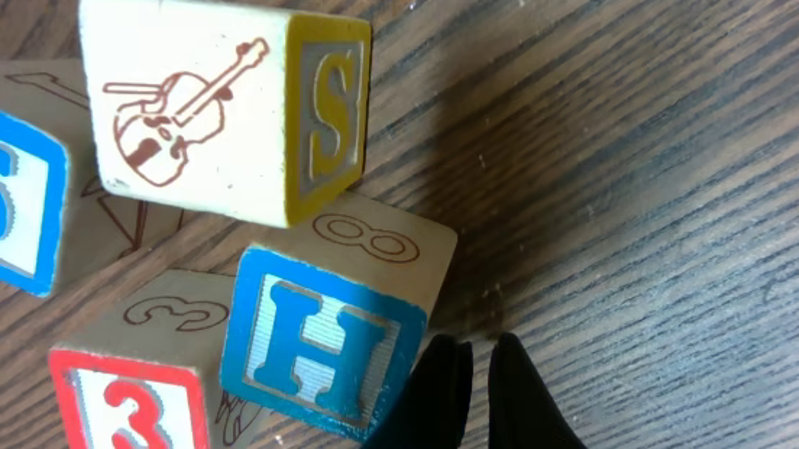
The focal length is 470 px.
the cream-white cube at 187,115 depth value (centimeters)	6.4
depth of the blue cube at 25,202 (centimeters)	7.3
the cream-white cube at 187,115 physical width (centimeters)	2.9
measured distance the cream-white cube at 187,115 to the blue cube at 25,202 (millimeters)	34
